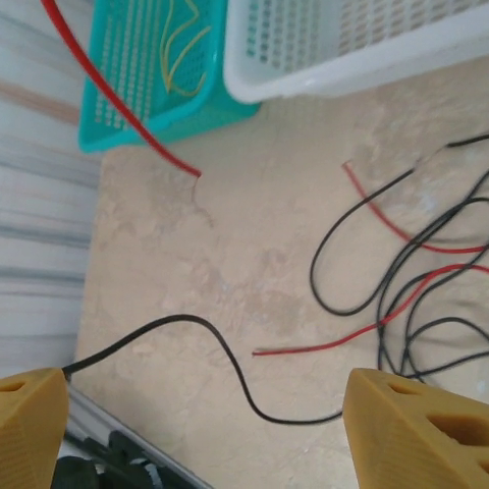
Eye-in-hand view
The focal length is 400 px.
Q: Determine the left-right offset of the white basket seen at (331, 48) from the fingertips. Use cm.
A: right: 11.6 cm
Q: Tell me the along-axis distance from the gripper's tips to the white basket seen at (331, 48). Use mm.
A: 351 mm
